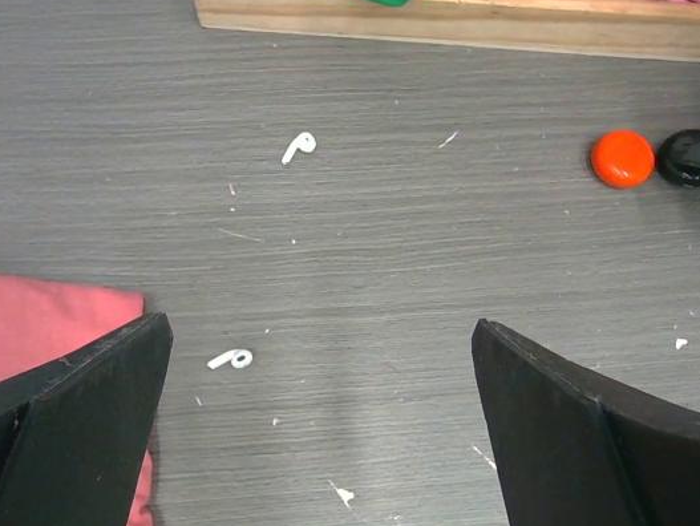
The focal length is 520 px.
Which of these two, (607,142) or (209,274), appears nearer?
(209,274)

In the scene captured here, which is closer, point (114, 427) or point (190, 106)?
point (114, 427)

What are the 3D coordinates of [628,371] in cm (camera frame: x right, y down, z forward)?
(20.9, 8.1, 39.6)

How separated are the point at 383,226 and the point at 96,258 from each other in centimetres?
22.4

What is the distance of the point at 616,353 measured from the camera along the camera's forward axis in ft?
1.309

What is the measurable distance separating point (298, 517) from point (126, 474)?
0.864ft

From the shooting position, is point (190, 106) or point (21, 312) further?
point (190, 106)

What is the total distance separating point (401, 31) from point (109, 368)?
43.2cm

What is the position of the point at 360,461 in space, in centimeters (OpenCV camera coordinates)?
(0.7, 13.8, 36.1)

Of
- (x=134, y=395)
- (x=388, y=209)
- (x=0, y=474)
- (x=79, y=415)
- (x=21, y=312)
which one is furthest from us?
(x=388, y=209)

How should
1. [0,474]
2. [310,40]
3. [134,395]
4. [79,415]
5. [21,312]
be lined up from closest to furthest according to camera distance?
[0,474] → [79,415] → [134,395] → [21,312] → [310,40]

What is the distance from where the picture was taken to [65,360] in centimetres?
10.3

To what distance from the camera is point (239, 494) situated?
349mm

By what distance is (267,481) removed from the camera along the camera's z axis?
353 mm

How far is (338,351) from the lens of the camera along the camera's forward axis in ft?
1.257

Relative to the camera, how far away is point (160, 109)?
17.03 inches

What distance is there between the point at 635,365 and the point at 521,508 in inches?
13.20

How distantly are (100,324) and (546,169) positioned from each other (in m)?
0.370

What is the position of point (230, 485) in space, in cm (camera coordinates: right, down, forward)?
(-8.2, 15.2, 35.0)

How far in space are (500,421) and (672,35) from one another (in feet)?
1.548

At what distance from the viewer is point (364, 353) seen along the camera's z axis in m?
0.384

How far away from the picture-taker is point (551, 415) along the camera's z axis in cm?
9.9

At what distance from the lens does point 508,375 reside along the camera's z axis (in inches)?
4.84
